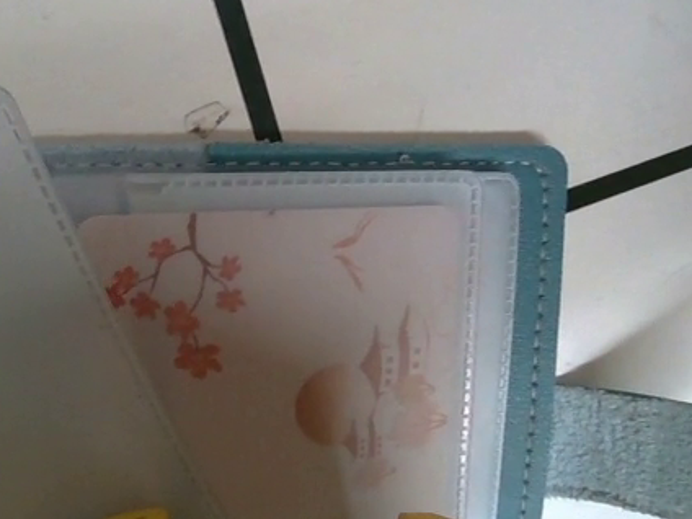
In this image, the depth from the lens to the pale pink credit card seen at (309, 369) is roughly 9cm.
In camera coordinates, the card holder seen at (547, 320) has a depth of 11cm.
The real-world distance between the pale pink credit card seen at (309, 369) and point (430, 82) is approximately 5cm.
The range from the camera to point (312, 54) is 10cm.
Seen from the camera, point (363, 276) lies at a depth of 9cm.
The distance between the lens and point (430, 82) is 10cm.
